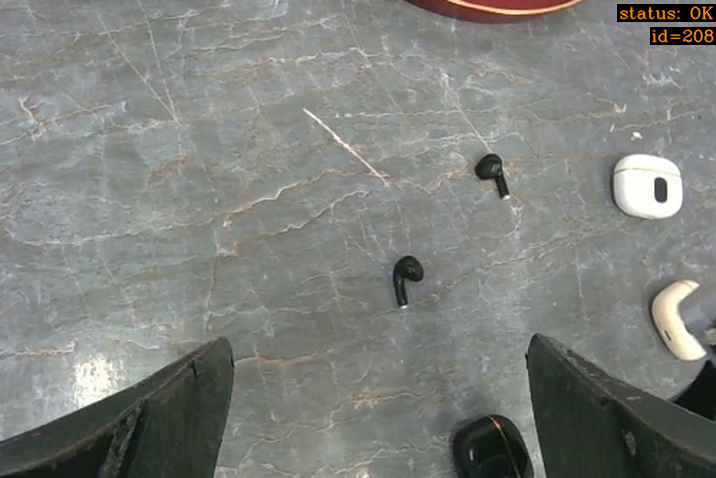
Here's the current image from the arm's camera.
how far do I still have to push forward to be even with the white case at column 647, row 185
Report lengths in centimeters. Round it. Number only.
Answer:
22
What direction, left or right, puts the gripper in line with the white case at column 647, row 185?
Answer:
right
